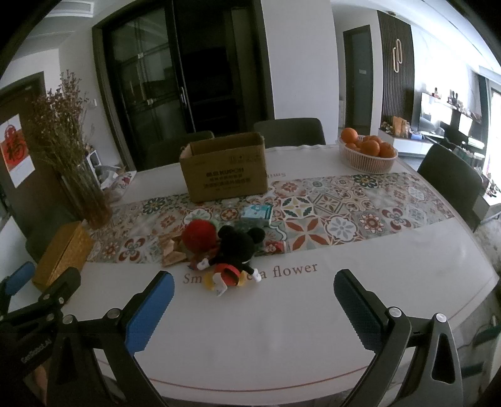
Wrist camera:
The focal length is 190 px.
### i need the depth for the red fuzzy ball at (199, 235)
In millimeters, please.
I'd estimate 386 mm.

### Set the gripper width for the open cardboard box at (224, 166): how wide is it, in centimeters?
It's about 23 cm across.

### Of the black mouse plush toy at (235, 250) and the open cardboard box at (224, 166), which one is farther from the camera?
The open cardboard box is the farther one.

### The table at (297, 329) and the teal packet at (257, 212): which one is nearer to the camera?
Closer: the table

